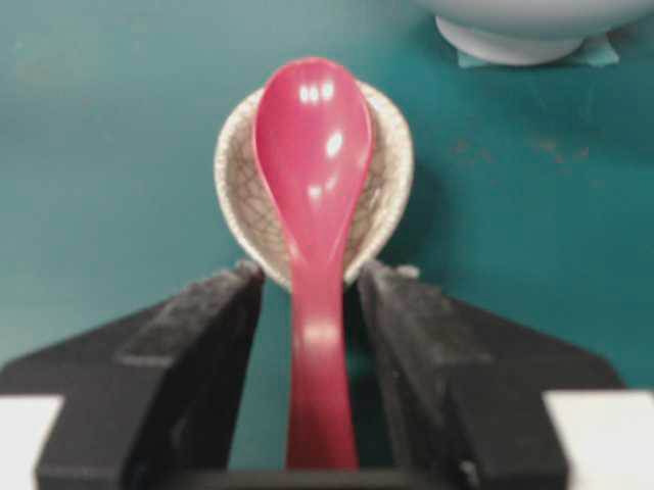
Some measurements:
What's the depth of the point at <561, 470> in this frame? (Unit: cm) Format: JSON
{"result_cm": 7.6}

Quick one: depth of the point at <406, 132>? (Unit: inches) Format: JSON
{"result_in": 8.3}

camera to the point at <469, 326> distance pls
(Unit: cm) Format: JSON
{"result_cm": 10.3}

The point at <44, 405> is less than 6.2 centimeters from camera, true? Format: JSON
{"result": false}

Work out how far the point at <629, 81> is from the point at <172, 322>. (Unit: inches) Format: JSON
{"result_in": 9.2}

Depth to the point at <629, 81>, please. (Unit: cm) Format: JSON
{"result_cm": 26.7}

